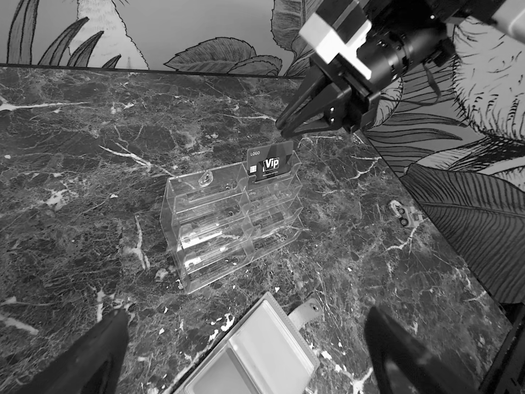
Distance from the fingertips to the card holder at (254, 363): 23.8 centimeters.
